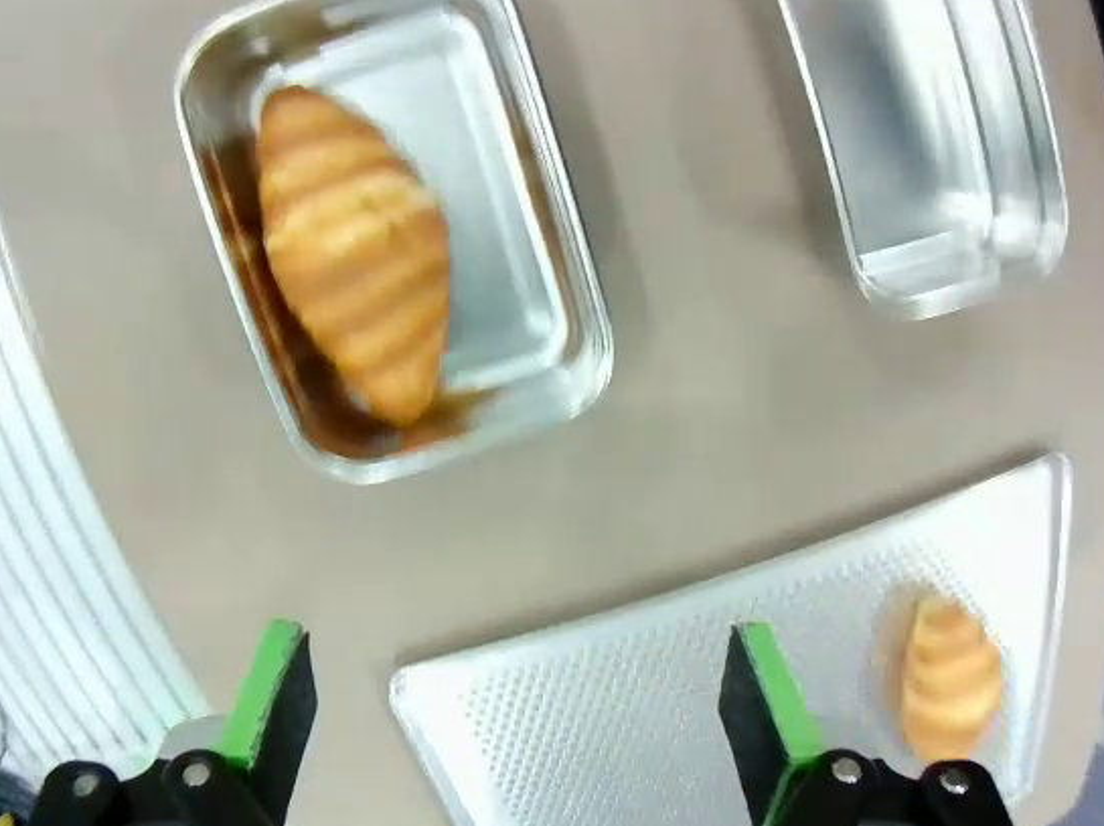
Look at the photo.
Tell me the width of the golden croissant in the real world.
7.0 cm.

